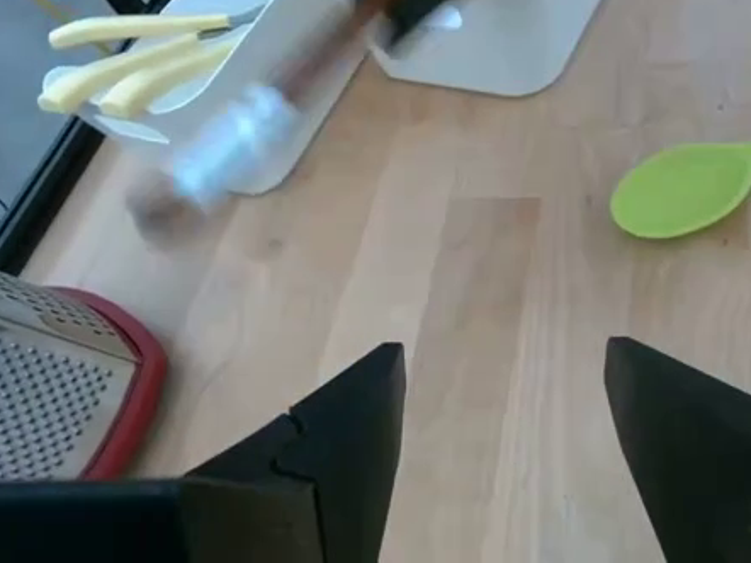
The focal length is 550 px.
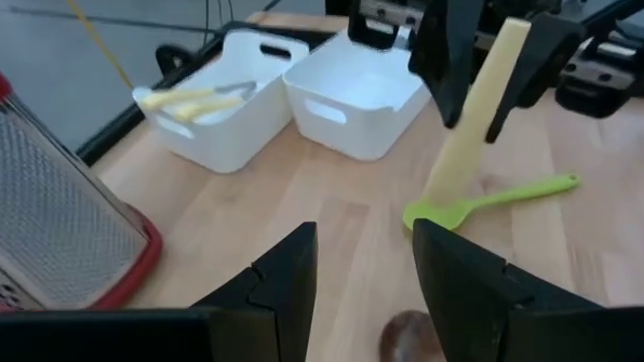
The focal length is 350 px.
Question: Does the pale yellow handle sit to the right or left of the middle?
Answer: left

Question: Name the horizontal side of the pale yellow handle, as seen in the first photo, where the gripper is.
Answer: right

